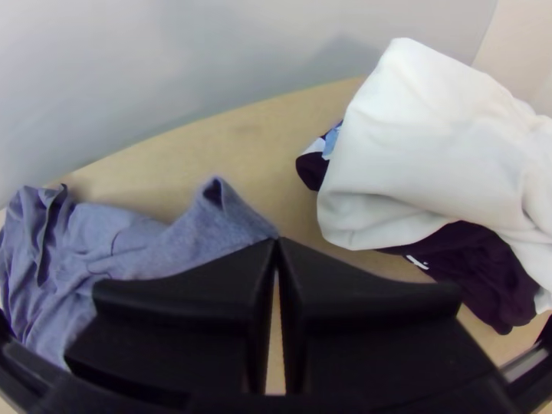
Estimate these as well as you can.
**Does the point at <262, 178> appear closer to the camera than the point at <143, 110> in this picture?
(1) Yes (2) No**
(1) Yes

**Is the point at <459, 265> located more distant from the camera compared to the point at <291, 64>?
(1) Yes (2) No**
(2) No

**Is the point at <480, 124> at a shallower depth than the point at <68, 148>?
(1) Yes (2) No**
(1) Yes

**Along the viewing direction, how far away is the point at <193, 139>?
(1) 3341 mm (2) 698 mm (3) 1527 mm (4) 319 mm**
(4) 319 mm

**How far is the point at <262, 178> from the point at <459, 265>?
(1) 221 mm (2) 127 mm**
(1) 221 mm

